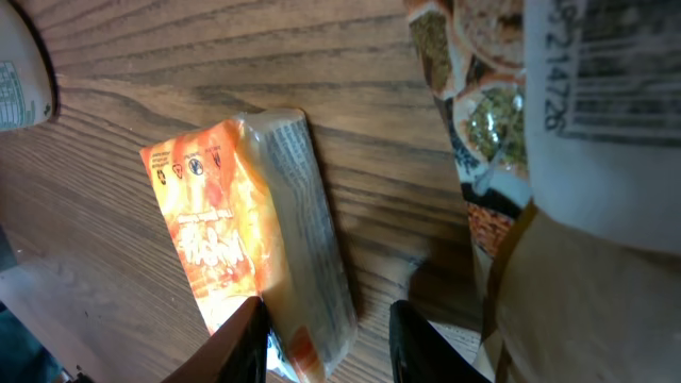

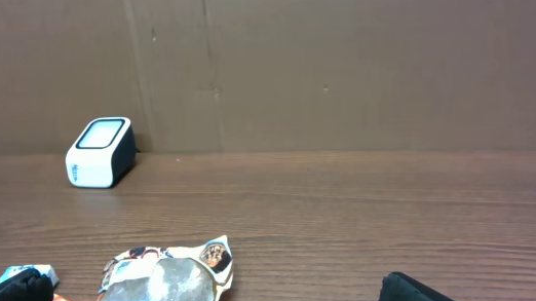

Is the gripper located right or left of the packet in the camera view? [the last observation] right
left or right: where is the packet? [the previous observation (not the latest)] left
